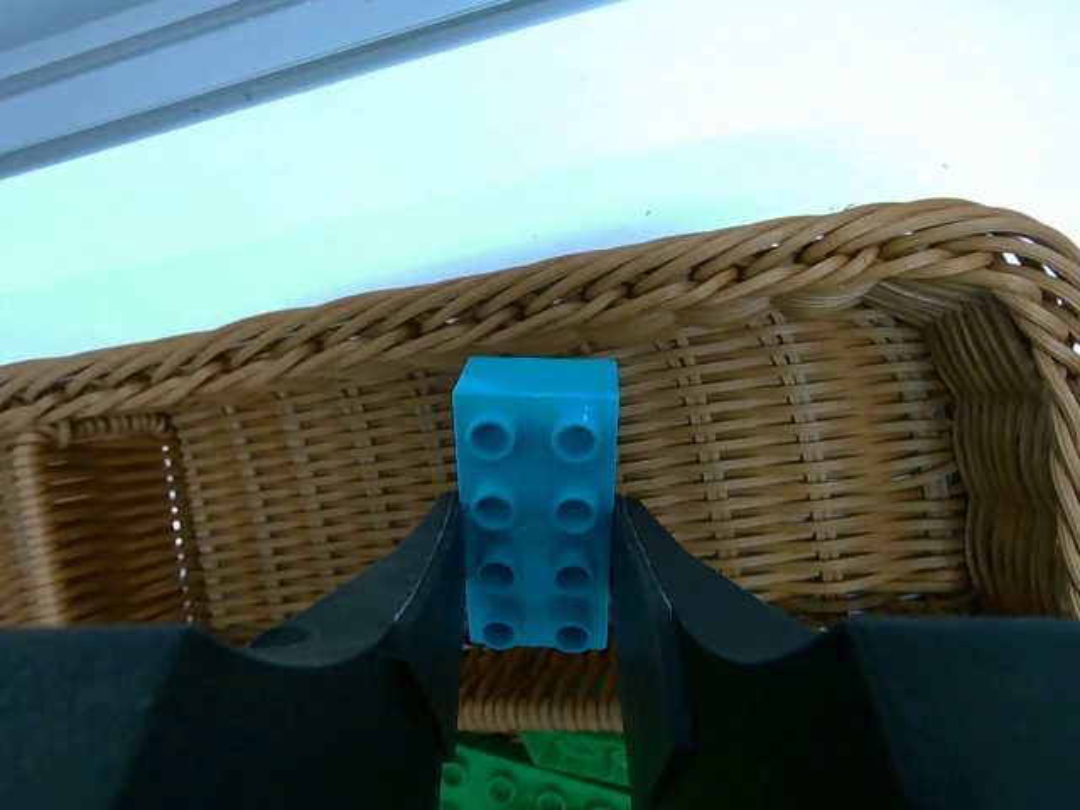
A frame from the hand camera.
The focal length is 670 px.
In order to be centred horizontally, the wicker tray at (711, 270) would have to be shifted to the left.
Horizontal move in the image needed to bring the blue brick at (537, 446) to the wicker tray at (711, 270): right.
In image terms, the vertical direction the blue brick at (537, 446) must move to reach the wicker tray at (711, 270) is up.
